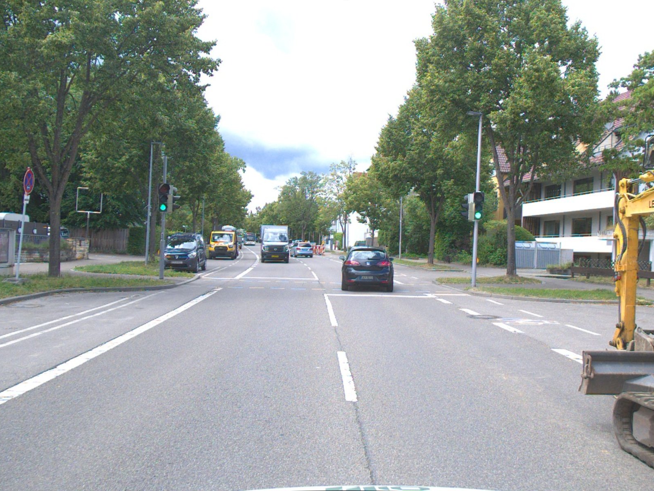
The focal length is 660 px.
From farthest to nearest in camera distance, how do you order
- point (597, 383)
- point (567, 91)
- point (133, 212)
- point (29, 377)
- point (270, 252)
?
point (133, 212), point (270, 252), point (567, 91), point (29, 377), point (597, 383)

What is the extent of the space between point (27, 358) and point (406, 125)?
3651cm

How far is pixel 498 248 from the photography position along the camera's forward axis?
41.9 m

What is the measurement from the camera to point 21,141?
21.3m

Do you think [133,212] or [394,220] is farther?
[394,220]

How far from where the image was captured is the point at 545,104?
24.1 meters

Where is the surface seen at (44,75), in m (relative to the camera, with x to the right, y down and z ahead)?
(-7.51, -4.32, 17.71)

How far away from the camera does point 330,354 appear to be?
30.4ft

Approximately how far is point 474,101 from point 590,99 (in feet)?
15.1

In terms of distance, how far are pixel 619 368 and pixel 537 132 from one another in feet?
68.2

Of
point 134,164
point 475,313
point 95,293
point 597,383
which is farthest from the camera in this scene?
point 134,164

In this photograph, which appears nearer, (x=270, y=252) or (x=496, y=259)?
(x=496, y=259)

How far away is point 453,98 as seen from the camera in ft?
85.5

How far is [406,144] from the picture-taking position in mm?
42656

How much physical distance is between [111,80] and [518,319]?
12.3 m

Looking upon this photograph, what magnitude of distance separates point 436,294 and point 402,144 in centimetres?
2285

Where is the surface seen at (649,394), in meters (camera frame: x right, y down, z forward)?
(2.45, 1.08, 4.95)

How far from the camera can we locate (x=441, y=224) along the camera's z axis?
5181 cm

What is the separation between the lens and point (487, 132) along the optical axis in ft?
90.5

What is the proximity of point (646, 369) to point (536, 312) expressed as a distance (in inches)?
406

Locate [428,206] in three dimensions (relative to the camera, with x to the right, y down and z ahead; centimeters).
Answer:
(689, -254, 4432)

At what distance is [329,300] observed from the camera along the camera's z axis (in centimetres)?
1802

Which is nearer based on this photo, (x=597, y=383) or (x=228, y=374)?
(x=597, y=383)
